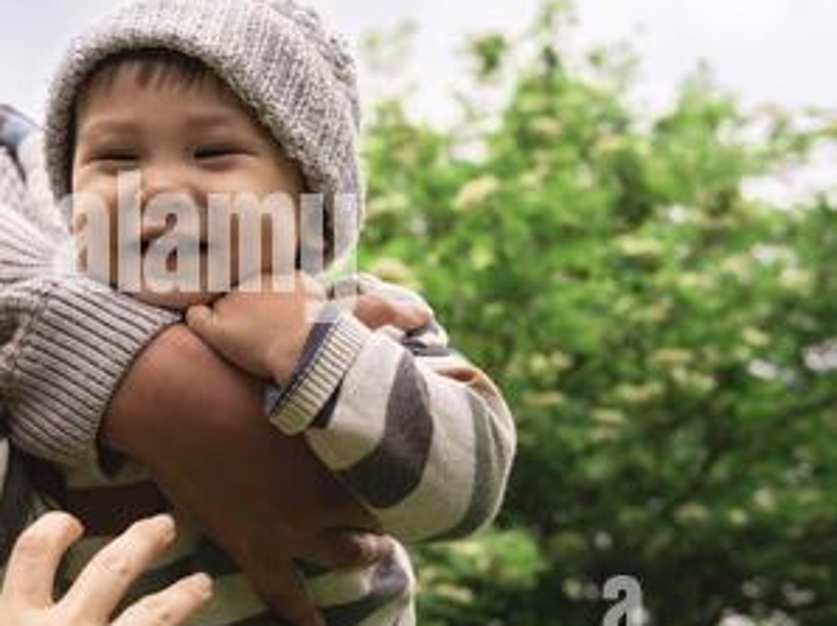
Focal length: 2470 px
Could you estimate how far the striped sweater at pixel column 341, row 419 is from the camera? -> about 136.7 centimetres
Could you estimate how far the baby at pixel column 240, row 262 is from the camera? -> about 143.0 centimetres
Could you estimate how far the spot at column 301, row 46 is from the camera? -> about 150.4 centimetres
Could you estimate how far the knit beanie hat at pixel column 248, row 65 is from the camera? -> about 144.1 centimetres
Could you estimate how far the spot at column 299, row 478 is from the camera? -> about 142.1 centimetres
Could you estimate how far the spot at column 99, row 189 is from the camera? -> about 142.2 centimetres
